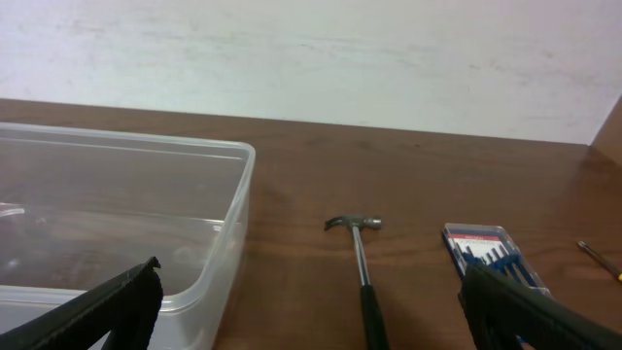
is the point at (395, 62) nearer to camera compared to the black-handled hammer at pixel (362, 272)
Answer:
No.
